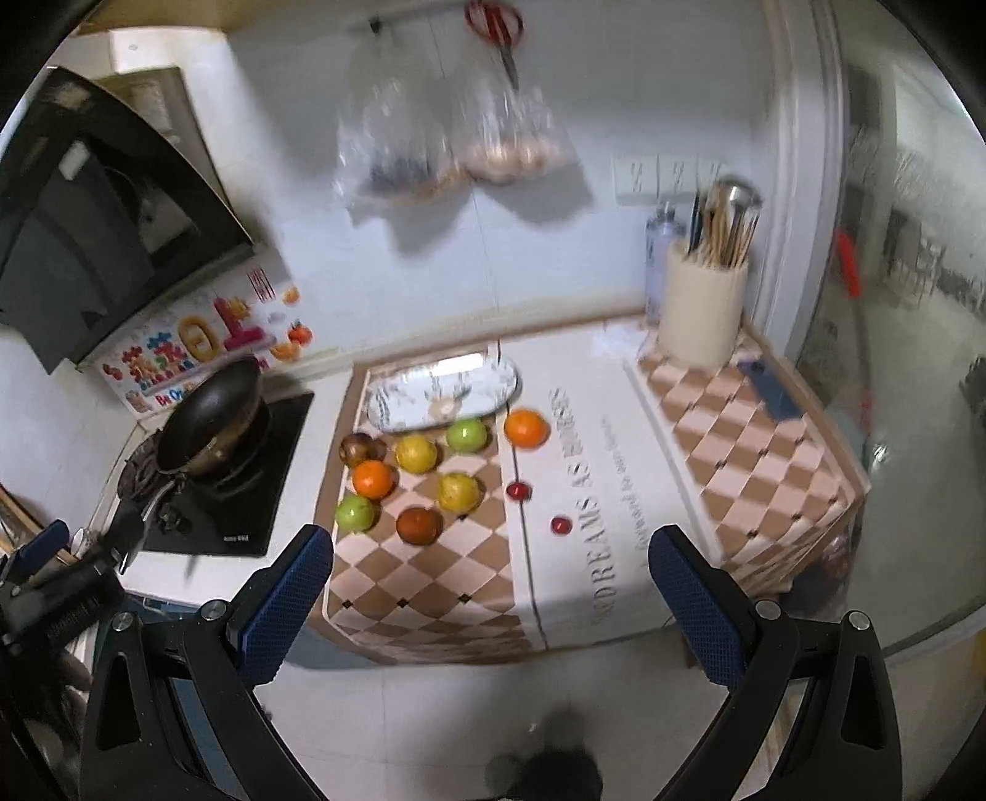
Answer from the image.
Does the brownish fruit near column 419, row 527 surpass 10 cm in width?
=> Nope.
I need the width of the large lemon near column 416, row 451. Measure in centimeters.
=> Roughly 6.4 cm.
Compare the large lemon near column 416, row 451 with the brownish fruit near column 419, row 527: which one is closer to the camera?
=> The brownish fruit.
